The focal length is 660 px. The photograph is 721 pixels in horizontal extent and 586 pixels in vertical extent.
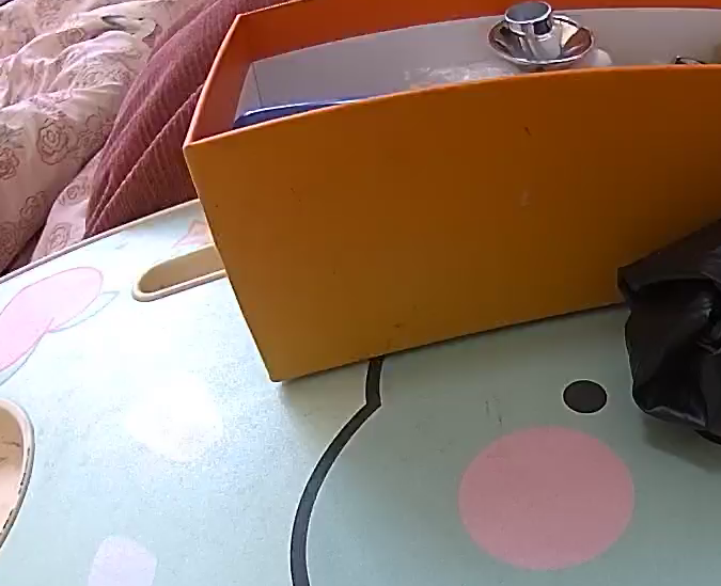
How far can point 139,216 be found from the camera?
0.263m

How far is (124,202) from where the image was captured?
26.2 cm

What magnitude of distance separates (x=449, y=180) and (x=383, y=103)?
0.022 meters

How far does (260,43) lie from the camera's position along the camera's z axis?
226mm

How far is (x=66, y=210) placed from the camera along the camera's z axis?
45.5cm

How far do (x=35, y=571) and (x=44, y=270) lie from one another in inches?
5.76

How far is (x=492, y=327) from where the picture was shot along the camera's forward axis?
0.527 feet

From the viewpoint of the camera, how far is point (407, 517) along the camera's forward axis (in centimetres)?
12.8

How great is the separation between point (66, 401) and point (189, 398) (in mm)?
46

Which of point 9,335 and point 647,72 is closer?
point 647,72

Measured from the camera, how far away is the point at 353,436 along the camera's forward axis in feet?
0.484

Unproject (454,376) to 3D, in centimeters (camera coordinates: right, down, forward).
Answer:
(2.2, 2.0, 15.5)

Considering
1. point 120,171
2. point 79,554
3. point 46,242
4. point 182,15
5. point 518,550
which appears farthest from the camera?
point 46,242

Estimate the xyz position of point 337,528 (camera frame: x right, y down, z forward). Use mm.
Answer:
(-6, 48, 129)

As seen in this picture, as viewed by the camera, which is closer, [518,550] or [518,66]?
[518,550]

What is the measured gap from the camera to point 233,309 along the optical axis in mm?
196

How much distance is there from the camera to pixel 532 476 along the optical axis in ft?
0.421

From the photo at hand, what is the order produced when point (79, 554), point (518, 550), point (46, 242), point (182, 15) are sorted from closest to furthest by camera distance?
point (518, 550), point (79, 554), point (182, 15), point (46, 242)

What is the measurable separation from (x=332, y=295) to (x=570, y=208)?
2.18 inches

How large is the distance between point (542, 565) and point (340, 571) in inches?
1.57

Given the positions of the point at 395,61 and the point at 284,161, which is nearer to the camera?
the point at 284,161

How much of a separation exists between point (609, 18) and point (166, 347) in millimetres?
194

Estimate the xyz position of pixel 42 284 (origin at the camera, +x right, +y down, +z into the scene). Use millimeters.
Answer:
(-129, -11, 245)
